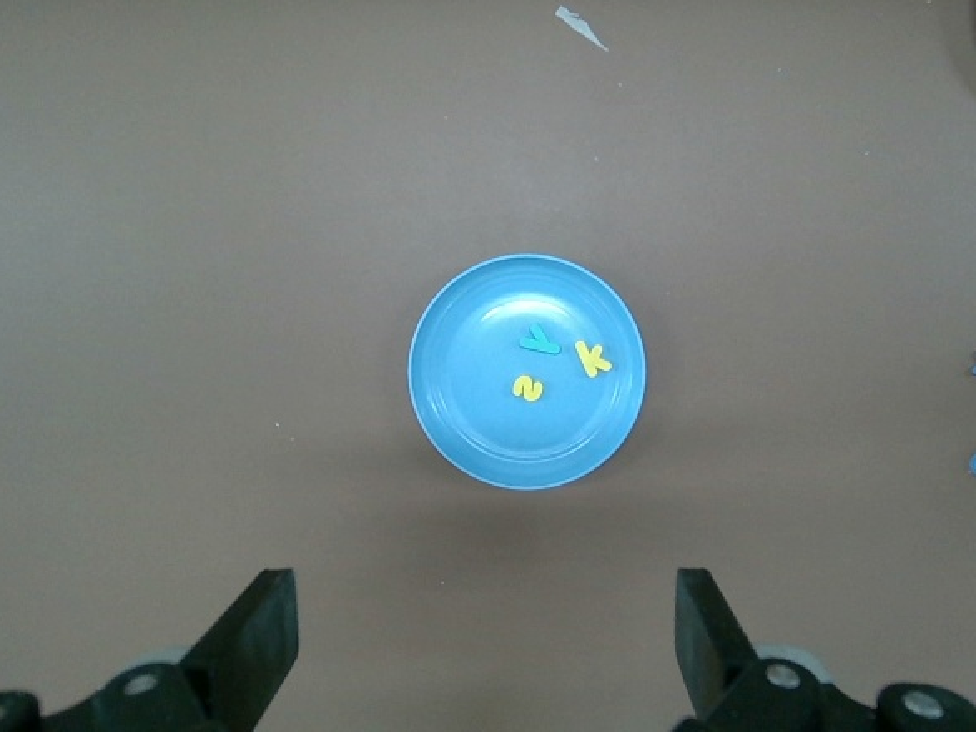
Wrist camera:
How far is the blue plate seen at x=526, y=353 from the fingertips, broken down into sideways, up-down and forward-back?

right: 0.7 cm, up: 1.7 cm, forward: 39.0 cm

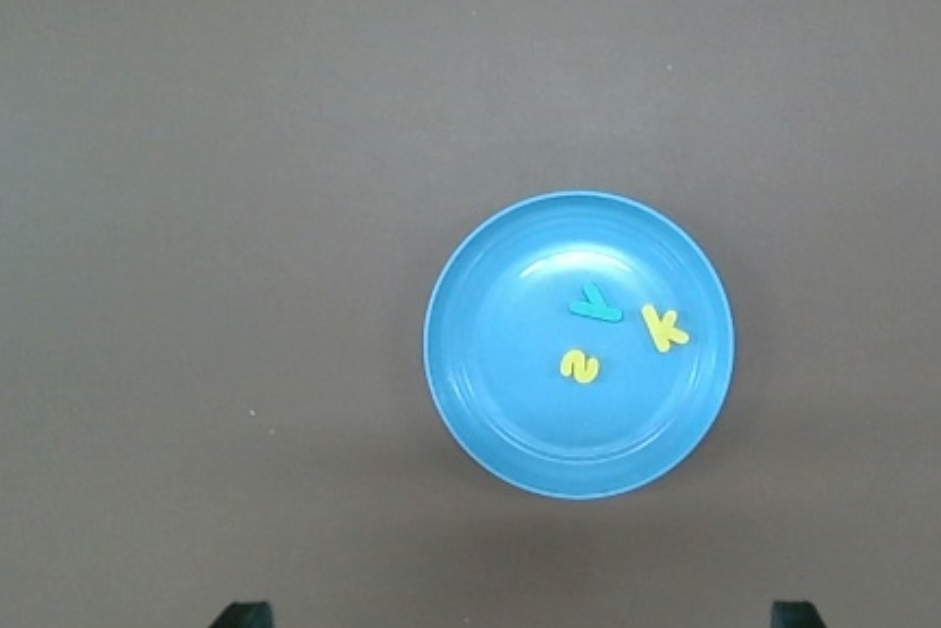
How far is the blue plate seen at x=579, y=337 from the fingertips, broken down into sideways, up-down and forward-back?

right: 1.0 cm, up: 0.5 cm, forward: 39.0 cm

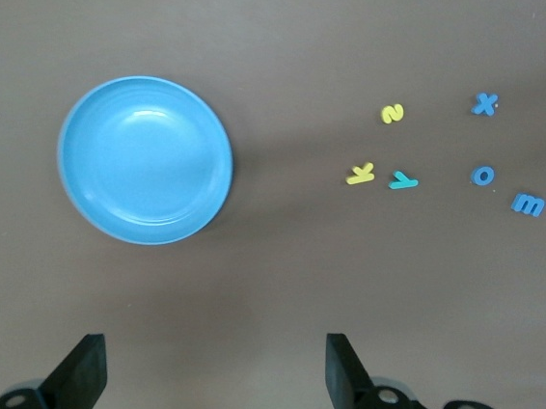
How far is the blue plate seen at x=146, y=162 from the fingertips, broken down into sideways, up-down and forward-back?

left: 10.3 cm, up: 8.3 cm, forward: 29.0 cm

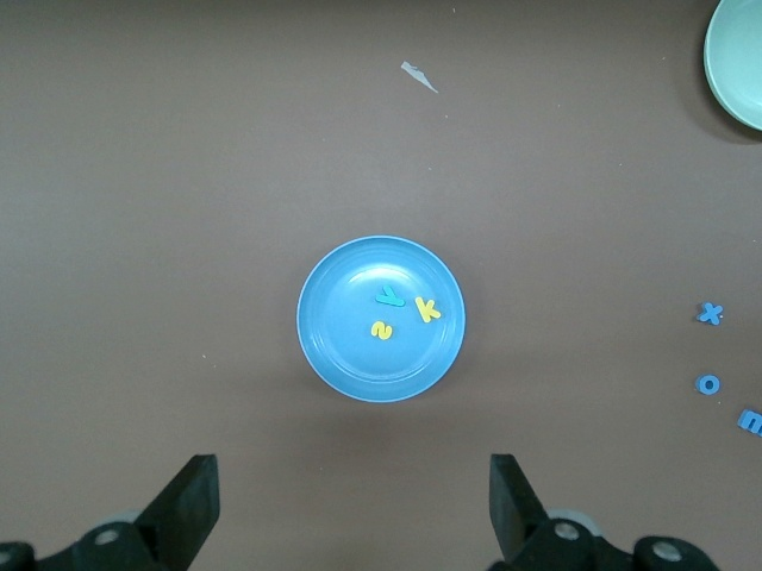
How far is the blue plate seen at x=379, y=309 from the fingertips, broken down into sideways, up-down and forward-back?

right: 0.3 cm, up: 0.5 cm, forward: 39.5 cm

